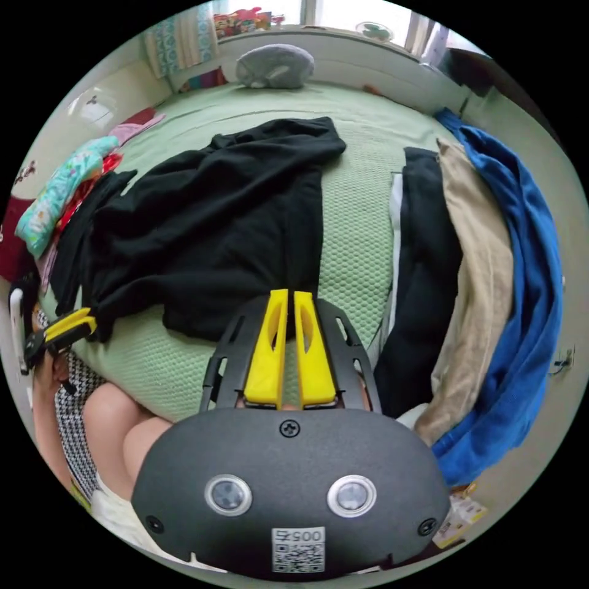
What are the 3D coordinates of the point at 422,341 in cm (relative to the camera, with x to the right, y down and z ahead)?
(8.3, 2.9, 9.3)

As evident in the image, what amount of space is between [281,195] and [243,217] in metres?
0.053

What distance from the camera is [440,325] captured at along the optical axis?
89 mm

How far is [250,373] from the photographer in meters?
0.066

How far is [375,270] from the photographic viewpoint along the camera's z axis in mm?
159

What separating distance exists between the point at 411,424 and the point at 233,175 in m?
0.304

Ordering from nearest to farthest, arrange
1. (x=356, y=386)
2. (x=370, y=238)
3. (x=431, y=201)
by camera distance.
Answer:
(x=356, y=386)
(x=431, y=201)
(x=370, y=238)

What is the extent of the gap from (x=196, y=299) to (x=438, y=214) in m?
0.233

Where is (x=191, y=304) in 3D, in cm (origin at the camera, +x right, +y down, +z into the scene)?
(-10.3, 0.7, 14.9)

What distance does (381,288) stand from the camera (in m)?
0.156

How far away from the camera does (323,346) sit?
0.259 feet

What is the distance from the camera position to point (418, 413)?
0.254ft

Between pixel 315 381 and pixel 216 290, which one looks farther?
pixel 216 290

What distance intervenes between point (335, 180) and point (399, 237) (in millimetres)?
115

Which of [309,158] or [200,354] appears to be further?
[309,158]

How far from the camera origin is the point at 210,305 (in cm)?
15.1

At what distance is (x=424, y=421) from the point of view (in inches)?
2.37

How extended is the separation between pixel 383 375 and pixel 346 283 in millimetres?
89

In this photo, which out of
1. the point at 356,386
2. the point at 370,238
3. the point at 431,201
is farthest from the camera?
the point at 370,238

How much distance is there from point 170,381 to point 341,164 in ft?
1.143

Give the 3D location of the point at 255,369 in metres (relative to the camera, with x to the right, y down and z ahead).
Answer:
(-0.017, 0.030, 0.068)

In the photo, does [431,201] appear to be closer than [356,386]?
No

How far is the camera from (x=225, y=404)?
0.055 m
